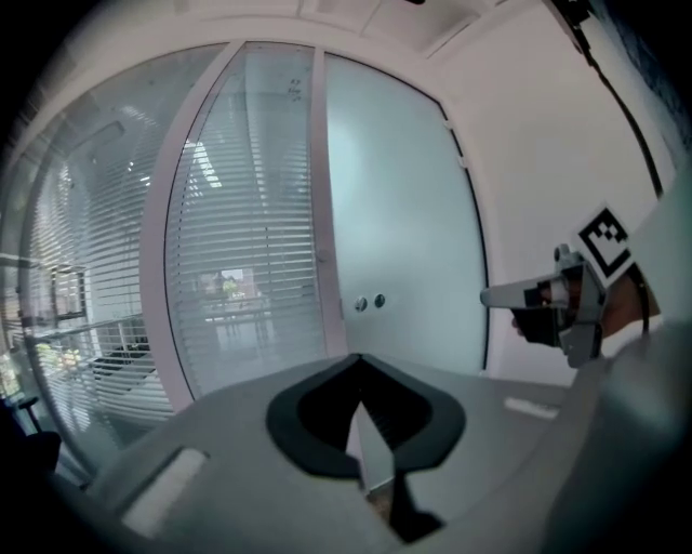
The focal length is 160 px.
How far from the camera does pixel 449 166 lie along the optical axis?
656mm

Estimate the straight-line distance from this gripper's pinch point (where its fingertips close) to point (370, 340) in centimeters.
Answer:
37.3

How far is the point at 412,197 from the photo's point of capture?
21.37 inches

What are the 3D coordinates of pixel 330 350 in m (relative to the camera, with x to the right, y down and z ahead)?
(-0.048, 0.190, 0.387)

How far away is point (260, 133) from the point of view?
0.33 metres

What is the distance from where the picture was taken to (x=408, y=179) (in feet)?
1.77

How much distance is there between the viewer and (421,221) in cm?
55.0

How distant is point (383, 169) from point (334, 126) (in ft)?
0.73

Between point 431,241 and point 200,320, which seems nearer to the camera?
point 200,320

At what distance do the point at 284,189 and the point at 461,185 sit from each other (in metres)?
0.83

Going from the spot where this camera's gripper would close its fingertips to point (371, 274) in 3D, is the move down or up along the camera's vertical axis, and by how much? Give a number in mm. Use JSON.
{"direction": "up", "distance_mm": 55}

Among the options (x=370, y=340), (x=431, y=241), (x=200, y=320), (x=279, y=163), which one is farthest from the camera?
(x=431, y=241)

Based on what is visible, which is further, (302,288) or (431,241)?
(431,241)

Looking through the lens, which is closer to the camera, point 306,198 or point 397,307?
point 306,198

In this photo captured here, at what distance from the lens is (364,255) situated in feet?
1.50

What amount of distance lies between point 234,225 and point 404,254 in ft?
1.59

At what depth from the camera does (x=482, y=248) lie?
0.71 m

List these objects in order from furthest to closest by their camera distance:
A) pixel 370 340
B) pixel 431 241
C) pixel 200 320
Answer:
pixel 431 241
pixel 370 340
pixel 200 320

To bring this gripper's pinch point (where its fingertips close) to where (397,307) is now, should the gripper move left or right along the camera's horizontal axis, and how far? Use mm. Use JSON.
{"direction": "right", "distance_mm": 142}

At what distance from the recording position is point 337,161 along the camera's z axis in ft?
1.43

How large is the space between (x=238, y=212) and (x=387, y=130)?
24.93 inches

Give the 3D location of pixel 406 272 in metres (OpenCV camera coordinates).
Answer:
(0.184, -0.008, 0.512)

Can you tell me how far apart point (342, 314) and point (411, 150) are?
2.279ft

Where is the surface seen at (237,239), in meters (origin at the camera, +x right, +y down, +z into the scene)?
(-0.250, -0.078, 0.319)

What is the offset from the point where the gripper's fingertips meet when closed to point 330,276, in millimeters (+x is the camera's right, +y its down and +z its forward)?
(-54, -49, 285)

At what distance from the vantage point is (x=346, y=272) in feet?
1.43

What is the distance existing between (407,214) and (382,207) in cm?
10.2
